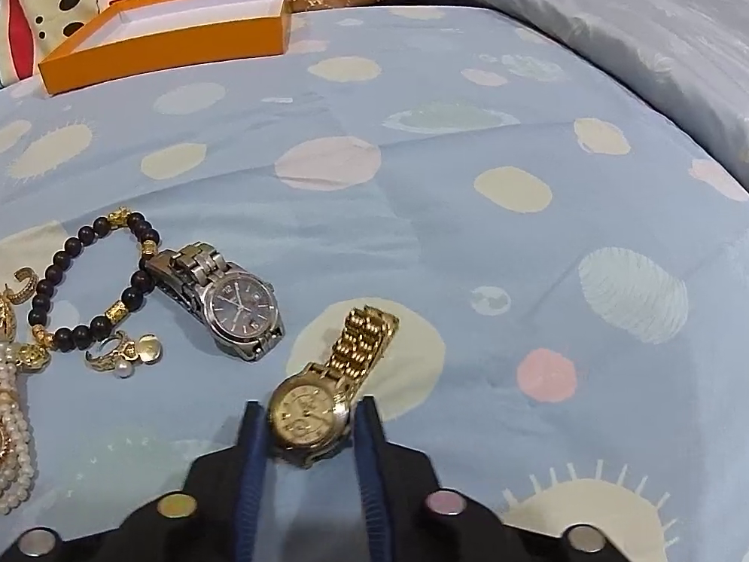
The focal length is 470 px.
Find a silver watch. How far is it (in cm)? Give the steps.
Position in the image: (226, 297)
Edge pixels: (178, 250), (274, 345)
Apparent size = √((274 − 178)² + (345 − 250)²) = 135 px
Actual size ≈ 4.4 cm
Depth = focal length × actual size ÷ apparent size = 470 × 4.4 ÷ 135 = 15.3 cm
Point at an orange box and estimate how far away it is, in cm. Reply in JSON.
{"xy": [101, 49], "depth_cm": 29.7}
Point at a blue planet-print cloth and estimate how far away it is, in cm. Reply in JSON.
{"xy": [611, 348], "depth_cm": 13.0}
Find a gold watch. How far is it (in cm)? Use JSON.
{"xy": [310, 406], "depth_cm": 12.3}
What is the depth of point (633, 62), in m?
0.24
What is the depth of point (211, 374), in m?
0.14
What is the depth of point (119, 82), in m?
0.31
